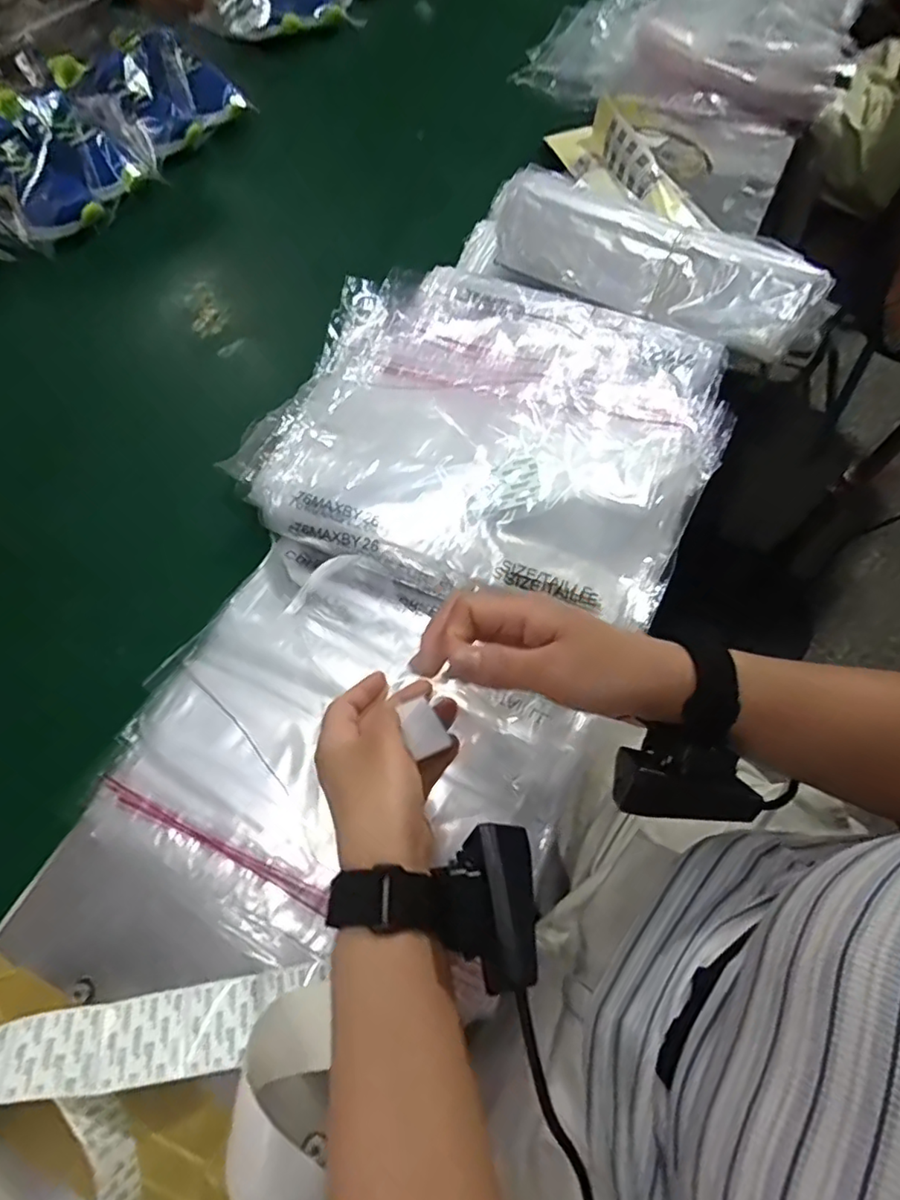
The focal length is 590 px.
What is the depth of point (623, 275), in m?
0.497
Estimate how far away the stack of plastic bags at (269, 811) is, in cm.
38.1
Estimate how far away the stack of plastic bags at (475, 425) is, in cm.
47.8
